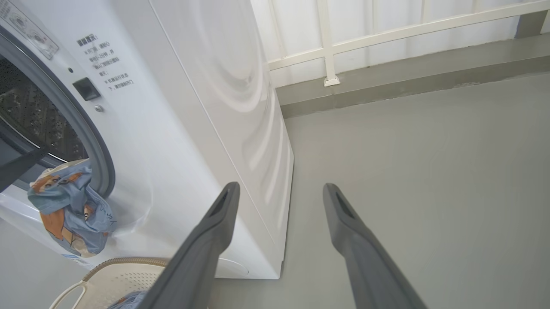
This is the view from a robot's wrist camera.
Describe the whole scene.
A white front-loading washer stands at the left on a plain grey floor, with blue and orange-brown cloth spilling from its round opening above a light-coloured basket holding more blue cloth. A pale railing on a low grey ledge runs along the back. Two dark gripper fingers reach up from the bottom of the view.
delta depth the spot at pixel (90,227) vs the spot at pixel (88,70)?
Looks like 14.4 centimetres.
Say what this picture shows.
A gripper is held beside a white front-loading washing machine with cloth hanging out of its open drum and a basket below.
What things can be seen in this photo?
A white front-loading washing machine, some blue and orange-brown cloth, a laundry basket, a pale railing and two dark gripper fingers are in view.
